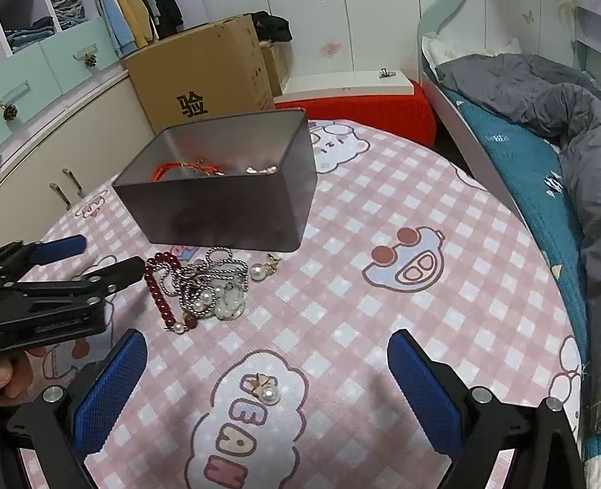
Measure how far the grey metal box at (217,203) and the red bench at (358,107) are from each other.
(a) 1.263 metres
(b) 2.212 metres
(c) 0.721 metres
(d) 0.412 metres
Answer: (a)
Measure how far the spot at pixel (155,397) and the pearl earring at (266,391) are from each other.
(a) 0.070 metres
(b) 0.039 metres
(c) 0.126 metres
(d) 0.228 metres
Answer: (a)
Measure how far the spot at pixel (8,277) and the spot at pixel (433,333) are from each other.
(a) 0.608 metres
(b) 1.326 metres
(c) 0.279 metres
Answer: (c)
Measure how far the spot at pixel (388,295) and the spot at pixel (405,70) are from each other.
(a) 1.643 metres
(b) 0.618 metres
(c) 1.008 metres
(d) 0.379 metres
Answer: (a)
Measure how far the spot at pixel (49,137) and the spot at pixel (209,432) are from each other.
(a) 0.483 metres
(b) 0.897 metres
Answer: (b)
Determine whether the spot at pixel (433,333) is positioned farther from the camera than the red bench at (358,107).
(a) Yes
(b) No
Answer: (b)
